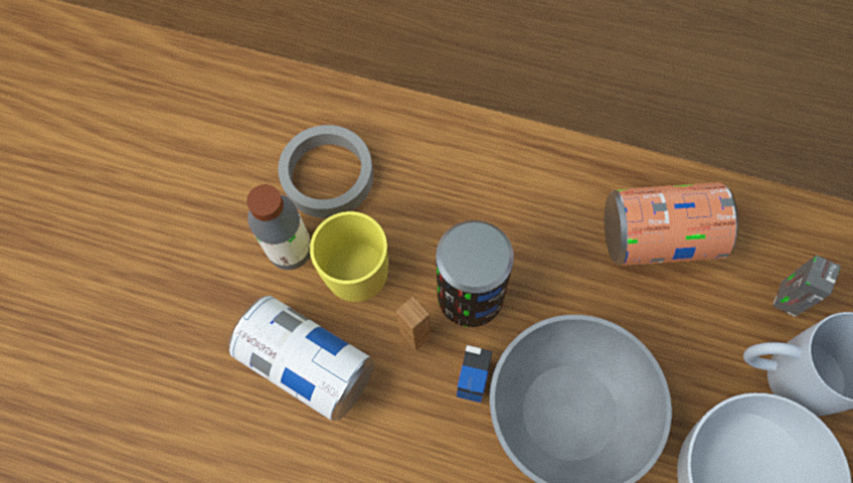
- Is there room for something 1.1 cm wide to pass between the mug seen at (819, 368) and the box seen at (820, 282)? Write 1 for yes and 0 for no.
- 1
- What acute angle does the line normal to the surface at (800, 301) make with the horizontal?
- roughly 0 deg
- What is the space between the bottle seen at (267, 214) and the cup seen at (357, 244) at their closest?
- roughly 1.5 cm
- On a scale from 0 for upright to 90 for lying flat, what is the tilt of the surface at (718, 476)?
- roughly 90 deg
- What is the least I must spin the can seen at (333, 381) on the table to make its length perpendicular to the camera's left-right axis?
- roughly 55 deg
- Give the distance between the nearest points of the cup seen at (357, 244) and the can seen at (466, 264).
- roughly 4.9 cm
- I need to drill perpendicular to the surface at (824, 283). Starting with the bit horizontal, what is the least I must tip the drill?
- roughly 89 deg
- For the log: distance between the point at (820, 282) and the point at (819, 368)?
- roughly 9.9 cm
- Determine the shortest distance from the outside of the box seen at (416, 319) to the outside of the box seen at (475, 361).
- roughly 3.8 cm
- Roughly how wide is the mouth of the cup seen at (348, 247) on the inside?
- roughly 6.5 cm
